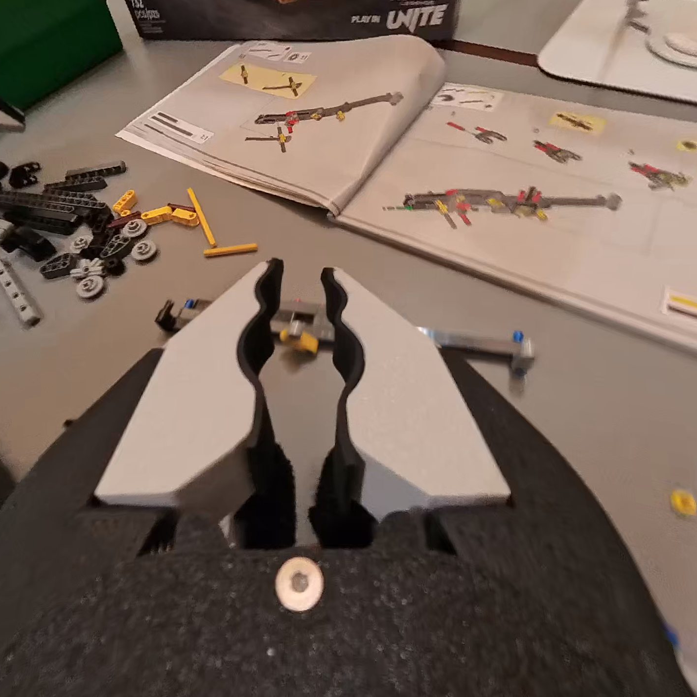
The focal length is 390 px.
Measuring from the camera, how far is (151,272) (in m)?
0.269

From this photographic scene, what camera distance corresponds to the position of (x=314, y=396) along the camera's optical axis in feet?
0.728

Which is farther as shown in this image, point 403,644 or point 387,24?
point 387,24

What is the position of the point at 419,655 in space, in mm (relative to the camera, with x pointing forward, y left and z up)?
(48, -7, -33)

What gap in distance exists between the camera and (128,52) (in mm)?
432

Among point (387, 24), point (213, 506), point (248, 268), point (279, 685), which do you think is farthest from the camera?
point (387, 24)

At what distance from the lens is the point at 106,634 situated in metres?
0.046

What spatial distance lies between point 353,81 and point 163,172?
0.615 ft

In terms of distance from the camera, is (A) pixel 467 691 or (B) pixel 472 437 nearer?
(A) pixel 467 691

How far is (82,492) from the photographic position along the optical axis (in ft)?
0.204

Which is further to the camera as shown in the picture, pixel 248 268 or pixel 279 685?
pixel 248 268

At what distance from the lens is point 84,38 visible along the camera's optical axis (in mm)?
393

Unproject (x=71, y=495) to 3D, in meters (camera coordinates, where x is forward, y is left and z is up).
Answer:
(0.062, 0.045, -0.023)

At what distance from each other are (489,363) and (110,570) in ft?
0.674

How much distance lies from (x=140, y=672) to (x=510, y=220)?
287mm

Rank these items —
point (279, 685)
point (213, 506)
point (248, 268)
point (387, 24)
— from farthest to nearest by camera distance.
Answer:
point (387, 24) → point (248, 268) → point (213, 506) → point (279, 685)

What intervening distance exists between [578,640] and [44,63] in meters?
0.598

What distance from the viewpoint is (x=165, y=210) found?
0.945ft

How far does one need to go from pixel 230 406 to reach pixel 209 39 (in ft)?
1.774

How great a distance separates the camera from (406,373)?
0.296 ft

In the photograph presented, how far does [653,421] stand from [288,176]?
0.268 metres

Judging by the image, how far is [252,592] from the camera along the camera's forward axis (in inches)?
2.00

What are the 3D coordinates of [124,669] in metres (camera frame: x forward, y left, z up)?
(0.044, 0.025, -0.034)
